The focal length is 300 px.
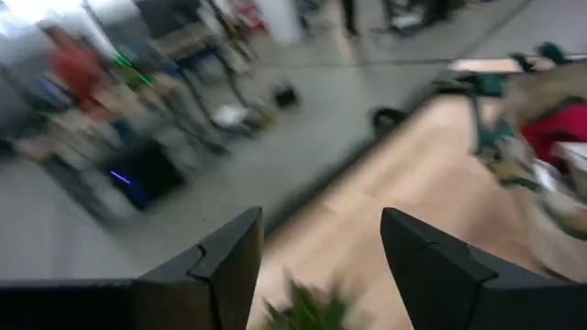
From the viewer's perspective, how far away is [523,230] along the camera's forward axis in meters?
0.348

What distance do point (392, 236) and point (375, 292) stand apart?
11.84 inches

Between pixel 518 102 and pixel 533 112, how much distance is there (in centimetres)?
1.8

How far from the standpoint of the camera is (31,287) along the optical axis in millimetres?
35

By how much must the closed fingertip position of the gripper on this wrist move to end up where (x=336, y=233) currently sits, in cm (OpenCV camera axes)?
(5.3, 8.3, 35.5)

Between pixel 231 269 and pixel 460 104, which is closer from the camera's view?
pixel 231 269

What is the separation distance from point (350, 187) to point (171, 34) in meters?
2.720

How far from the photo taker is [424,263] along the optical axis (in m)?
0.077

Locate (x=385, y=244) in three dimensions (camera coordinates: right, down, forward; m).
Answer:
(0.031, 0.026, 0.101)

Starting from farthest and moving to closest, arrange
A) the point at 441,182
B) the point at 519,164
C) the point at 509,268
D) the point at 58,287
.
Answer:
the point at 441,182
the point at 519,164
the point at 509,268
the point at 58,287

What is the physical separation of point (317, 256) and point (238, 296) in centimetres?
38.0

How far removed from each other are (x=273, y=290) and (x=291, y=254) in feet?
0.207

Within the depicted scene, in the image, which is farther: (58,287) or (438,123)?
(438,123)

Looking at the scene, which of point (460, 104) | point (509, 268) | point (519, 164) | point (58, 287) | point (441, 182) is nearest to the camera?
point (58, 287)

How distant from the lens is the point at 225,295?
0.224 ft

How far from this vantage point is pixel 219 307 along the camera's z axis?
6.4 centimetres

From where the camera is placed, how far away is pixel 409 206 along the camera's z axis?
0.449m

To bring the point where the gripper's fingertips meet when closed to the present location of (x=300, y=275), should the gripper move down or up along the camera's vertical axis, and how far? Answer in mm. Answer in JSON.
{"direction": "down", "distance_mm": 135}

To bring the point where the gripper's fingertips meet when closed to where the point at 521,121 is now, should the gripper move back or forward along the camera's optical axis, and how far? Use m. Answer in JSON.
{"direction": "forward", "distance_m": 0.212}

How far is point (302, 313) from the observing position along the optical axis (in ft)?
0.882

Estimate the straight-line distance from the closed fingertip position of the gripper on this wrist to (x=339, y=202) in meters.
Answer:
0.419

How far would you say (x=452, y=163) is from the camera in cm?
49.0

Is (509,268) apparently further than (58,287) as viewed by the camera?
Yes

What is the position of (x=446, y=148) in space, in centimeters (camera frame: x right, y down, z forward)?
(26.8, -3.4, 52.8)

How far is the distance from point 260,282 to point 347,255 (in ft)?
0.445

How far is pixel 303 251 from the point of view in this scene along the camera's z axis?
461 mm

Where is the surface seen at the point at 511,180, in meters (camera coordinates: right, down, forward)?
(0.198, 0.011, 0.271)
